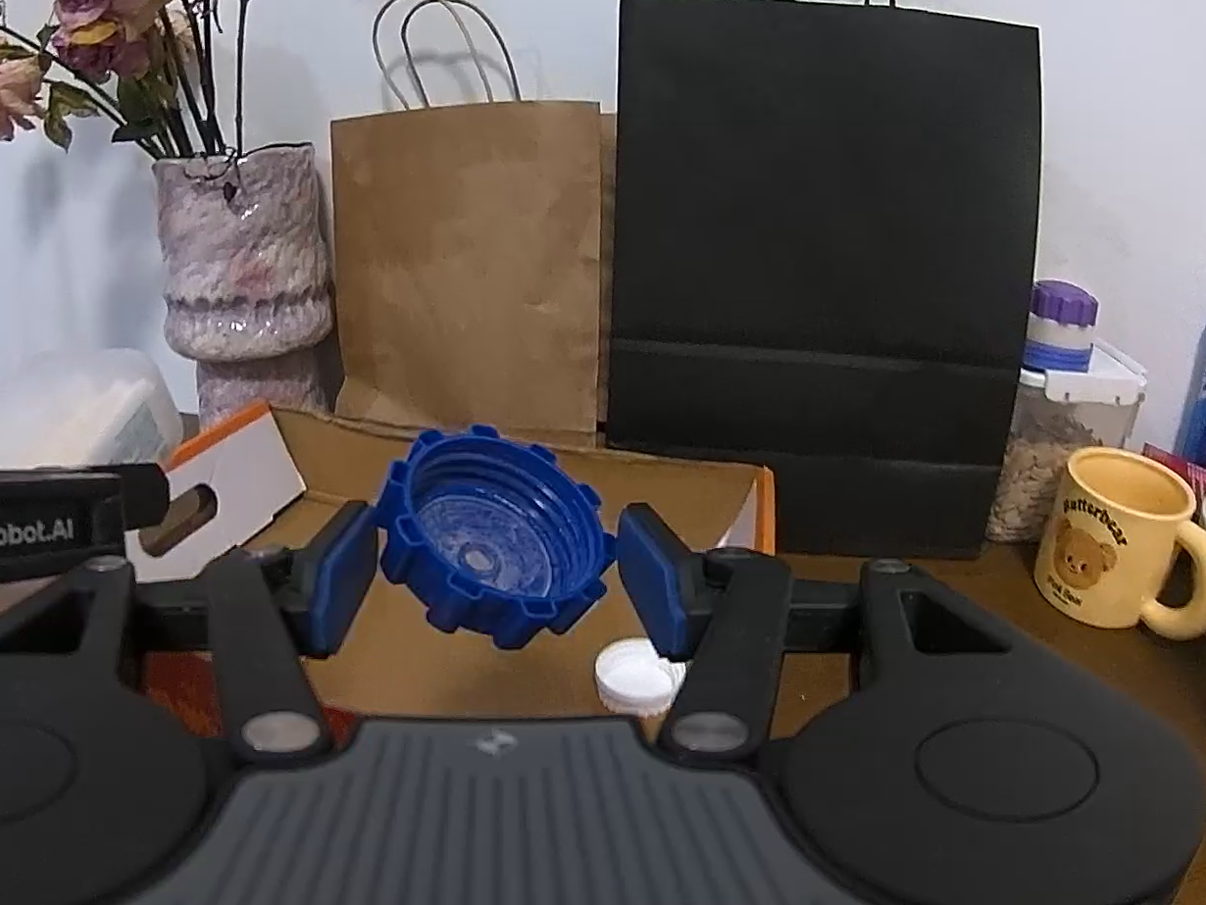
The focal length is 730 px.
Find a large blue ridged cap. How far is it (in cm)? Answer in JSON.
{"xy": [493, 540], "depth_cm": 14.8}
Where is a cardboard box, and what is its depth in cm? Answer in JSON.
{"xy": [432, 679], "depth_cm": 33.1}
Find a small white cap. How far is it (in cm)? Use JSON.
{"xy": [633, 680], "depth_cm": 30.2}
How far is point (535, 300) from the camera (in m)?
0.48
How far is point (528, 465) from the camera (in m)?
0.16
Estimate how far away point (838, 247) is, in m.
0.38
